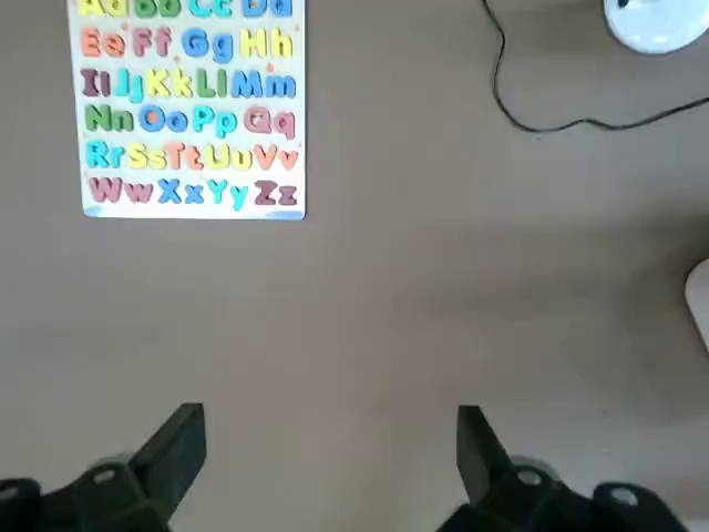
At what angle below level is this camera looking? 81°
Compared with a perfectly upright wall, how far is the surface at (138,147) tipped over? 90°
